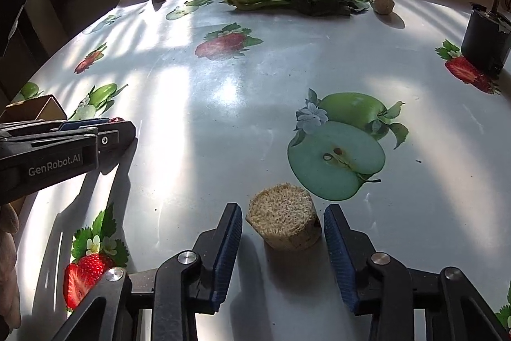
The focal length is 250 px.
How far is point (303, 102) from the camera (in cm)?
18.1
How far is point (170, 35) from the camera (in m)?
0.293
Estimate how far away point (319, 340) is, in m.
0.088
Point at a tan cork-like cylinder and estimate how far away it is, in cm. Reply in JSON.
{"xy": [285, 216], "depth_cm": 10.6}
